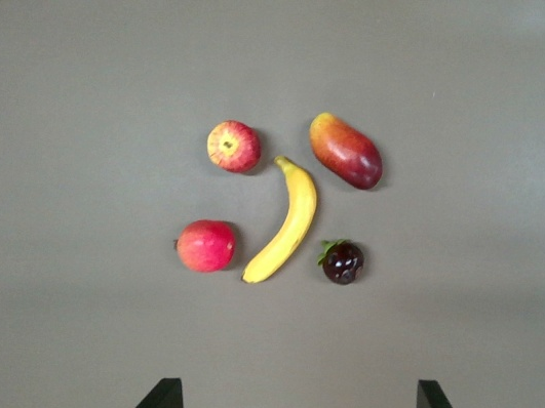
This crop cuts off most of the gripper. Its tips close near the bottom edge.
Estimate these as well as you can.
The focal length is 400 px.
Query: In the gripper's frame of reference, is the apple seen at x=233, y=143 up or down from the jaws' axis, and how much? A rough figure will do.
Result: Up by 7 inches.
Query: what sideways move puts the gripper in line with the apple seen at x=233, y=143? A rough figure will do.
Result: Left by 4 inches.
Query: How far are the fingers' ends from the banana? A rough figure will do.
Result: 16 inches.
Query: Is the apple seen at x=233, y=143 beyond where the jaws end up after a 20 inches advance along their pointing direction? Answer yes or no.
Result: No.
